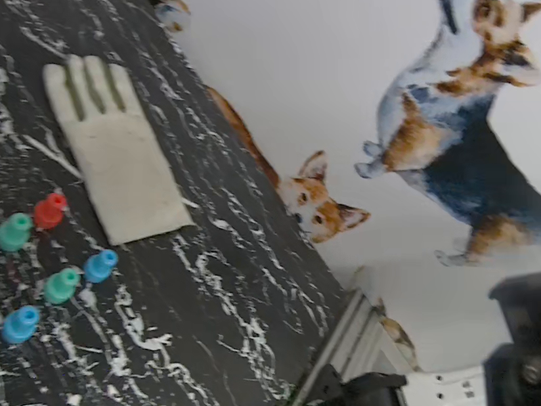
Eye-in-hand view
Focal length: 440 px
Input: Need to know how long the pale glove near (115,149) is before moving on. Measure in centimetres. Roughly is fine.
Output: 25 centimeters or so.
Input: Quick one: depth of the pale glove near (115,149) (centimetres)? Roughly is fine.
Output: Maybe 56 centimeters.
